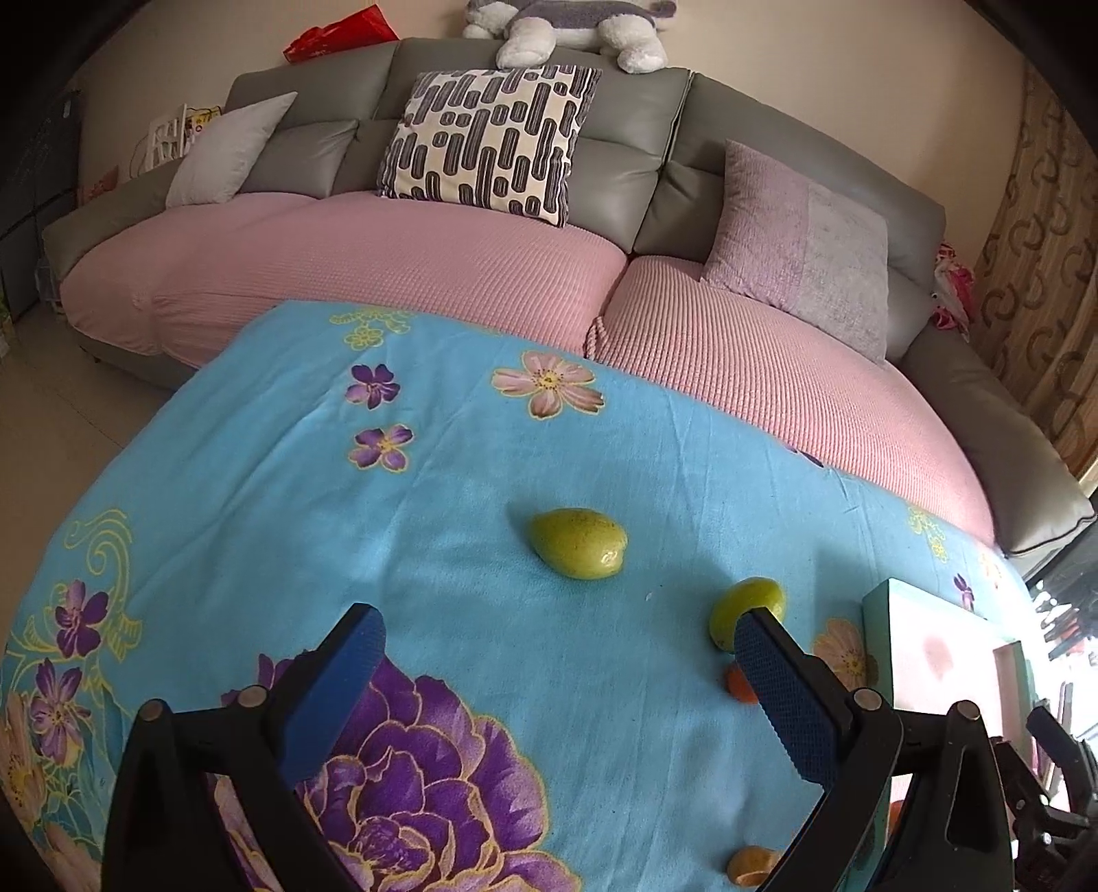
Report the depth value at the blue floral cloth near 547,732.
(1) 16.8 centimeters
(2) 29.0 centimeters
1
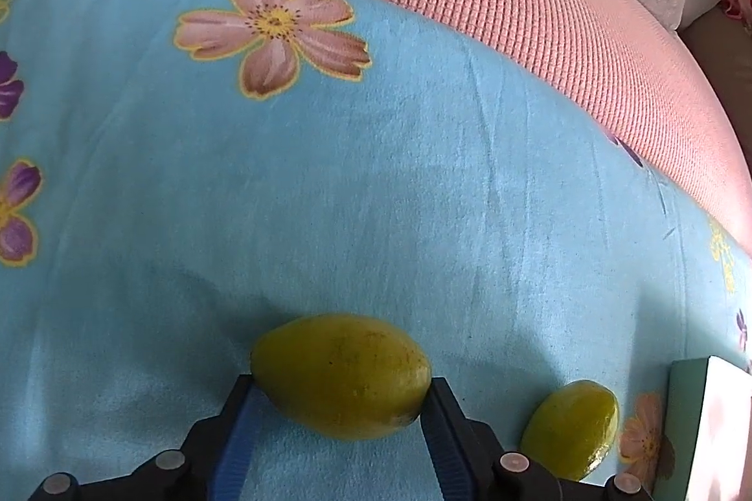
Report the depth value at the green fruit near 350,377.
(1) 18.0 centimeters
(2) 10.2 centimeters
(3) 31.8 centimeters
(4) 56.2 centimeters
2
